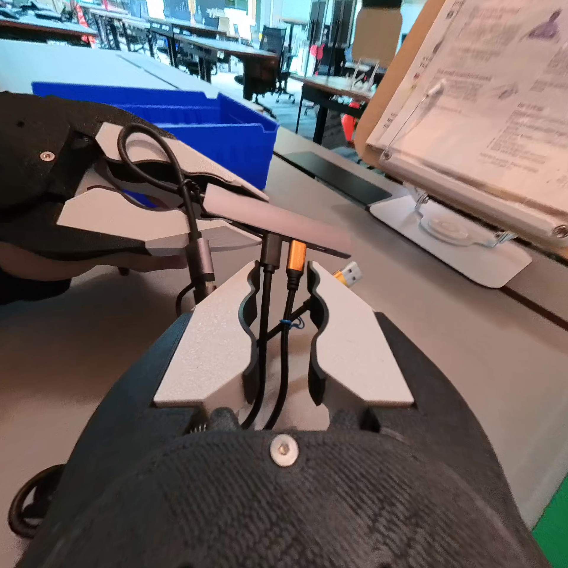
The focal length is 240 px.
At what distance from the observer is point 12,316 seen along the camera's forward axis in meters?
0.199

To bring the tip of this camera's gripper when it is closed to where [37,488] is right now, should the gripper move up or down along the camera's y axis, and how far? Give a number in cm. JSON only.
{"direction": "down", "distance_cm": 12.3}

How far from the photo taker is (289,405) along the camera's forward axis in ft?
0.594

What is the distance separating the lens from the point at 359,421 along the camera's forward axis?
6.6cm

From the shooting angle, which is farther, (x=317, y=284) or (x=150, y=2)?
(x=150, y=2)

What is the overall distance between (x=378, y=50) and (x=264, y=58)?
2.097 meters

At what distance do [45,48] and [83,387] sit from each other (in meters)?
1.624

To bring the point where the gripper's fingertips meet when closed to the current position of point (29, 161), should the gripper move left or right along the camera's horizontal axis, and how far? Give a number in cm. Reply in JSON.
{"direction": "left", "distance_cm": 12.6}

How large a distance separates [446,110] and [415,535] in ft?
1.241

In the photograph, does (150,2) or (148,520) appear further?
(150,2)

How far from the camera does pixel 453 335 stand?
251 mm

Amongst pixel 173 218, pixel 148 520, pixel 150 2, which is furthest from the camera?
pixel 150 2

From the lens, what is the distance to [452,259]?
343mm

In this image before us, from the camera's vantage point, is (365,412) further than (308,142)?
No

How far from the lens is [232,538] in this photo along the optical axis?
0.128ft

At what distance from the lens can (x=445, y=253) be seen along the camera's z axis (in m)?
0.354

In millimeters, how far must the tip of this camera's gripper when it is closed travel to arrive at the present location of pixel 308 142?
642

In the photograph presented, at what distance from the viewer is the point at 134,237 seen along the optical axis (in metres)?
0.124

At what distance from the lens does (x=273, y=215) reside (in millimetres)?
152

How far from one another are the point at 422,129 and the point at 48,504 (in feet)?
1.475

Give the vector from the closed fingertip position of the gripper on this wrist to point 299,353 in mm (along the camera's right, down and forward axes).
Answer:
(14, 76, 60)

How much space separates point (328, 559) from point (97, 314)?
0.246 m

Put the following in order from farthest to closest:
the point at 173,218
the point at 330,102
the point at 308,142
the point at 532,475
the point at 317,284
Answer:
1. the point at 330,102
2. the point at 308,142
3. the point at 532,475
4. the point at 173,218
5. the point at 317,284

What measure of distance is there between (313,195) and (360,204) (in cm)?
8.9

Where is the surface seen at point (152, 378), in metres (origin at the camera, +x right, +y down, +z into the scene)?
(-0.037, 0.027, 0.068)

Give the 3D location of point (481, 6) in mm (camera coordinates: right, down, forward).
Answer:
(213, -300, 258)

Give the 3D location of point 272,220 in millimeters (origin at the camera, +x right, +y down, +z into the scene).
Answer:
(-7, -40, 150)
